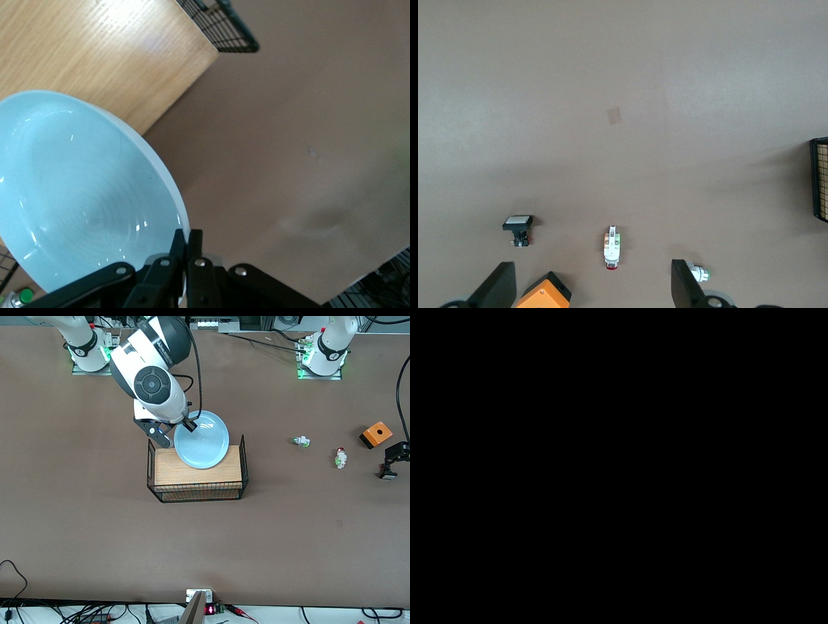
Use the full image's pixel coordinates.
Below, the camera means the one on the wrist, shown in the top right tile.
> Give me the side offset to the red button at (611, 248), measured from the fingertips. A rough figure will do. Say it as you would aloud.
Right nine millimetres.
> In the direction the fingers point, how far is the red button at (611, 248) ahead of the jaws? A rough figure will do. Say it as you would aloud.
Three hundred twenty-nine millimetres.
